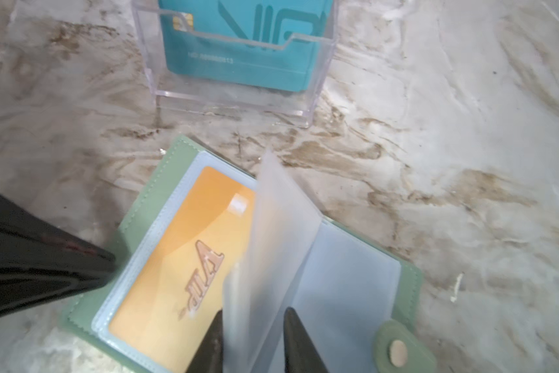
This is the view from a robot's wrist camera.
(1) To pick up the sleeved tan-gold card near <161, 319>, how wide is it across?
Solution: ~3.8 cm.
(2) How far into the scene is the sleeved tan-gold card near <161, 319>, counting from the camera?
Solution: ~10.0 cm.
